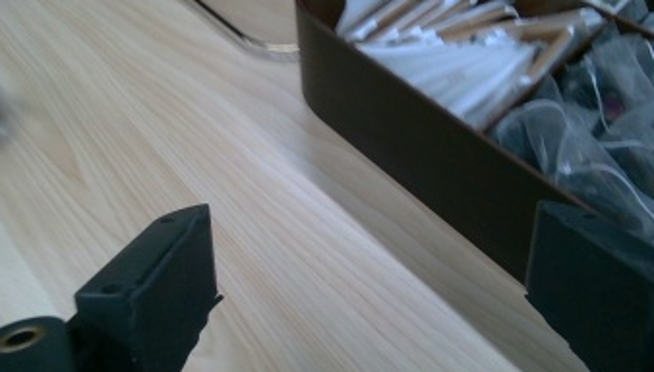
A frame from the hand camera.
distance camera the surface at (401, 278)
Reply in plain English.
Depth: 19cm.
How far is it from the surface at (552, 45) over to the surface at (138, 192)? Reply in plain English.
Around 21cm.
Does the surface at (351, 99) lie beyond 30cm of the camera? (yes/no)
no
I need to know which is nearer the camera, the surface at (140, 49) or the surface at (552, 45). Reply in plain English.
The surface at (552, 45) is closer.
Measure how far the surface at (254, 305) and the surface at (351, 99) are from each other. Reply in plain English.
Looks like 11cm.
